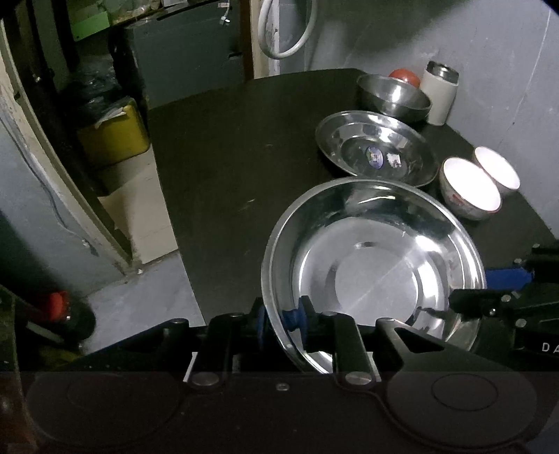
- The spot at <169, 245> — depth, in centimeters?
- 111.3 cm
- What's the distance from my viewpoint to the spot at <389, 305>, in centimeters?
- 18.1 cm
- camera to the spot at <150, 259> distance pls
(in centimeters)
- 106.6 cm
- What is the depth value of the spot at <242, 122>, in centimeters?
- 35.1 cm
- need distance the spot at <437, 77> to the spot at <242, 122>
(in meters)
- 0.329 m
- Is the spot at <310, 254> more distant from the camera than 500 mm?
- no
